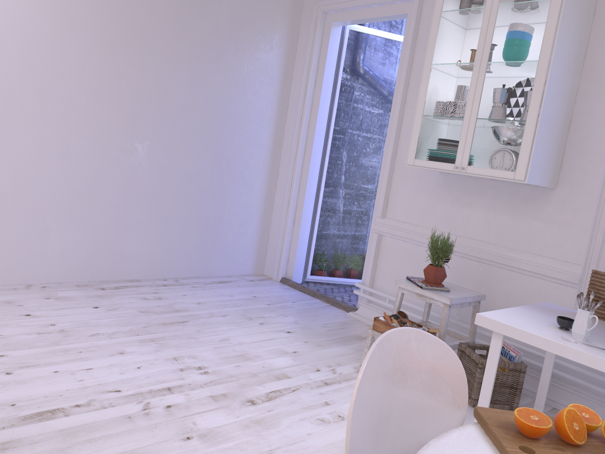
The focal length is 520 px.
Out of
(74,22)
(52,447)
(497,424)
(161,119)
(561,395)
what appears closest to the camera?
(497,424)

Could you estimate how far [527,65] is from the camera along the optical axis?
2.85 metres

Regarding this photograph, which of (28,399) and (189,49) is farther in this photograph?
(189,49)

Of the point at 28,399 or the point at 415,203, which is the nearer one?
the point at 28,399

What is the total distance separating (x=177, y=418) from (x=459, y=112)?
2301 mm

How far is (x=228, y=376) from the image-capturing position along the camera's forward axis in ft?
9.05

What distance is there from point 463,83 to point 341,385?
1.90 metres

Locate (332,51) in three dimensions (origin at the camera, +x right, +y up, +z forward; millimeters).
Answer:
(272, 1572, 4685)

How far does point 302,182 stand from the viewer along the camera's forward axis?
4.84 m

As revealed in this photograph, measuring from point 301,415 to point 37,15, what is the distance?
3023 mm

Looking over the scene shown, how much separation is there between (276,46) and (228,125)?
87 cm

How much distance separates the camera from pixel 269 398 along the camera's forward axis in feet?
8.47

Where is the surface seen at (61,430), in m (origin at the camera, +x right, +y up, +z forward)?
(-0.94, -0.79, 2.05)

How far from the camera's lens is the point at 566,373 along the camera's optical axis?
117 inches

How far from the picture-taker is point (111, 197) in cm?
401

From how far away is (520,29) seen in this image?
289cm

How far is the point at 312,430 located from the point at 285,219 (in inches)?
108

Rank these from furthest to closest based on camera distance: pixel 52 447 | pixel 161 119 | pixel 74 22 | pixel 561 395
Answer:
pixel 161 119 → pixel 74 22 → pixel 561 395 → pixel 52 447

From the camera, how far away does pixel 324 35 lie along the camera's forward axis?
15.3 feet

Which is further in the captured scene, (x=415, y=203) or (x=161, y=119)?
(x=161, y=119)

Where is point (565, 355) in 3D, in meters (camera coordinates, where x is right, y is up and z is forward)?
(1.04, -0.51, 2.08)

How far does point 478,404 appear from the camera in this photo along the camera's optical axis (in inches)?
93.9

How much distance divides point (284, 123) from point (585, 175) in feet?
9.02
